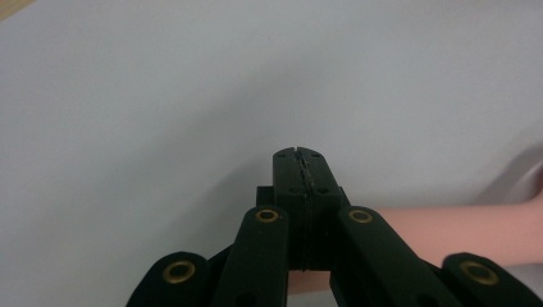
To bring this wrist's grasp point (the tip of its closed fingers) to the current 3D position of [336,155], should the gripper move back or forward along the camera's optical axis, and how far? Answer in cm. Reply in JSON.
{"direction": "forward", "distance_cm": 2.0}

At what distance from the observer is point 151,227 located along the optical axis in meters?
0.130

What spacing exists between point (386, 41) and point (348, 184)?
0.082 m

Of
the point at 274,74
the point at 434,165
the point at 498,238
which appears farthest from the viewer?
the point at 274,74

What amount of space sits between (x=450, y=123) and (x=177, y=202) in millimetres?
137

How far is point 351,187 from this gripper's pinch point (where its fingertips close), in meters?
0.032

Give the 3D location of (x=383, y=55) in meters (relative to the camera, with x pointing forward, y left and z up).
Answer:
(0.147, -0.060, 0.052)

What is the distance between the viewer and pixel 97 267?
0.414 ft

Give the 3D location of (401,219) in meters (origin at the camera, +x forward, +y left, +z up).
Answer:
(0.105, -0.049, -0.025)

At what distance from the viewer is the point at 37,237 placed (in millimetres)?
133

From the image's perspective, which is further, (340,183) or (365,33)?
(365,33)

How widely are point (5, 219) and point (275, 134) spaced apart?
0.461ft

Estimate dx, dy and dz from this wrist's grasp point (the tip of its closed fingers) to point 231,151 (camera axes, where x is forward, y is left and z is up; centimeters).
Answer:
(2.5, 3.0, 0.8)

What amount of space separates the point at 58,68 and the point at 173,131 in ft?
0.287

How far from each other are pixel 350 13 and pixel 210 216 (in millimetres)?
134

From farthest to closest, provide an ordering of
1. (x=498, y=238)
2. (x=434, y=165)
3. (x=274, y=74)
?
(x=274, y=74) → (x=434, y=165) → (x=498, y=238)

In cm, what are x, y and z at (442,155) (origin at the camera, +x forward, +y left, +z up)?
(12.9, -8.0, -0.1)

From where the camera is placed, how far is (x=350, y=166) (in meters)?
0.131

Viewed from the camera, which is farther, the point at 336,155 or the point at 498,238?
the point at 336,155

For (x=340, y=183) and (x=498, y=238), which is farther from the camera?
(x=340, y=183)

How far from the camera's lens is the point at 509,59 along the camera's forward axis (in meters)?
0.140

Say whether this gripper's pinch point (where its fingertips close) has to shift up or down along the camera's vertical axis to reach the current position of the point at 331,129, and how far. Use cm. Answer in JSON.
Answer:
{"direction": "up", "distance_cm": 1.9}

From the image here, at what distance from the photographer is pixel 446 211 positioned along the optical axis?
4.20 inches

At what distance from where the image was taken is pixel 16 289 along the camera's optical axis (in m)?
0.126

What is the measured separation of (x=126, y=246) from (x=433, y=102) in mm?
163

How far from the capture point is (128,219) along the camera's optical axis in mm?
132

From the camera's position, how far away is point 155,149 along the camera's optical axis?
14.2cm
